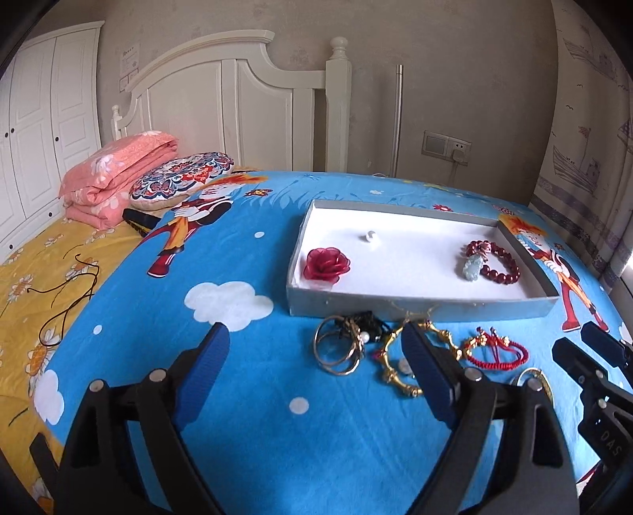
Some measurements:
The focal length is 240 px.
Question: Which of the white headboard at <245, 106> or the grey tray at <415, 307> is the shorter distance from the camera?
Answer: grey tray

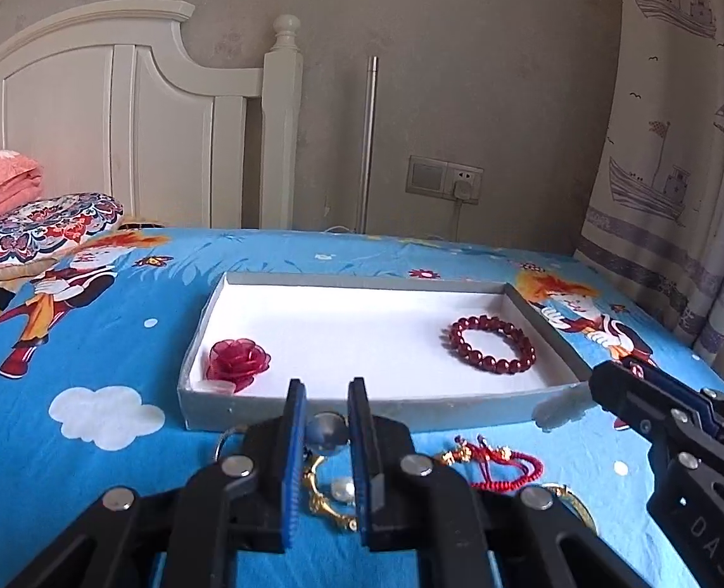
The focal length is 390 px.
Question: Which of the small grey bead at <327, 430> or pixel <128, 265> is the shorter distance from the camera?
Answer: small grey bead at <327, 430>

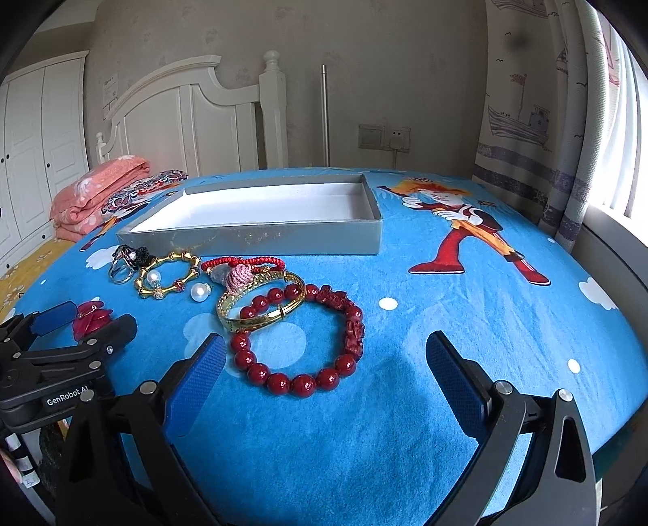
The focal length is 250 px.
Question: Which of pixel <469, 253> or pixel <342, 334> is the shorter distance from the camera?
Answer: pixel <342, 334>

